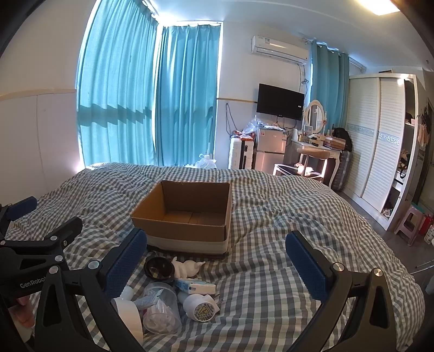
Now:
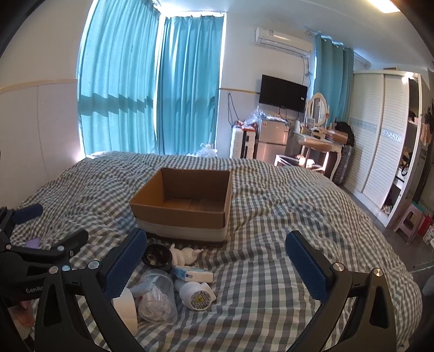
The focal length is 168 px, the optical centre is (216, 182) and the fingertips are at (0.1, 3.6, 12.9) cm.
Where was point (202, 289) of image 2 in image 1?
[205, 302]
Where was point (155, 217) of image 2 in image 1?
[156, 231]
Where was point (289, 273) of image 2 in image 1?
[291, 283]
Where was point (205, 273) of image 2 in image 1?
[207, 285]
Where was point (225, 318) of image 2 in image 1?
[229, 329]
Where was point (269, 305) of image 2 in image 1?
[272, 315]
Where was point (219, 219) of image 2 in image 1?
[220, 232]
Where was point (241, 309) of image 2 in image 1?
[244, 320]
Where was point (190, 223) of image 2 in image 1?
[191, 236]
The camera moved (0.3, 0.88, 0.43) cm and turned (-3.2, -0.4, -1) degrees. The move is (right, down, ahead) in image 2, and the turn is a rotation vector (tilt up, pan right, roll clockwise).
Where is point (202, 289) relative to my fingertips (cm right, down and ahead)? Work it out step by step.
Same point in image 1: (205, 302)
Lens distortion: too large to triangulate
Depth: about 19.9 cm
Right of the camera: about -2.1 cm
Down from the camera: about 15.1 cm
Offset = (right, down, depth) - fingertips = (-2.1, 15.1, 19.9) - (0.1, 3.6, 12.9) = (-2.2, 11.5, 7.0) cm
Between the fingers? no
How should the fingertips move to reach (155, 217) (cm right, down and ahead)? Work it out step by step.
Same point in image 1: (156, 231)
Lens distortion: small
Without the rotation = (156, 231) rotated by (3.2, 0.4, 1) degrees = (157, 220)
Disparity in y = 220 - 217 = 3 px, too small to triangulate
Depth: about 34.0 cm
Right of the camera: about -13.4 cm
Down from the camera: about 7.7 cm
Offset = (right, down, depth) - fingertips = (-13.4, 7.7, 34.0) - (0.1, 3.6, 12.9) = (-13.5, 4.1, 21.1) cm
Between the fingers? no
